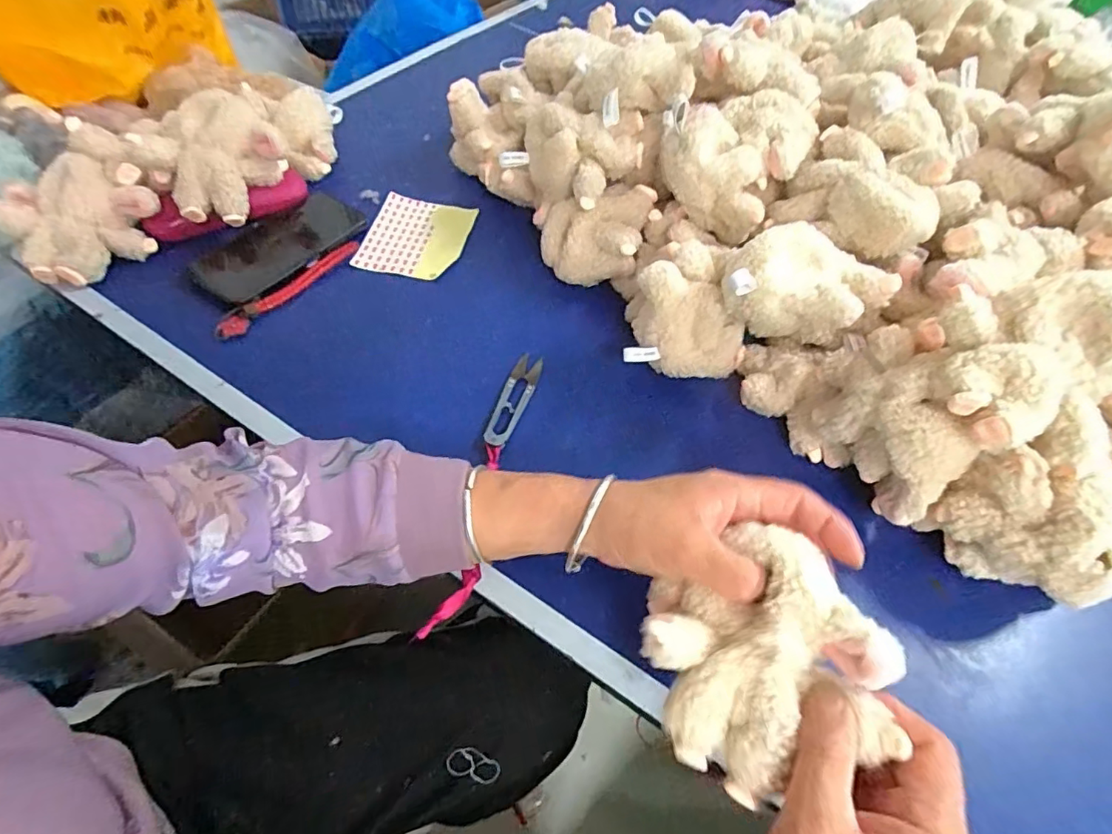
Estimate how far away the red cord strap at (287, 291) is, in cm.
50.6
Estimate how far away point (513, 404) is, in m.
0.439
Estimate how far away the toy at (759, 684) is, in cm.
27.8
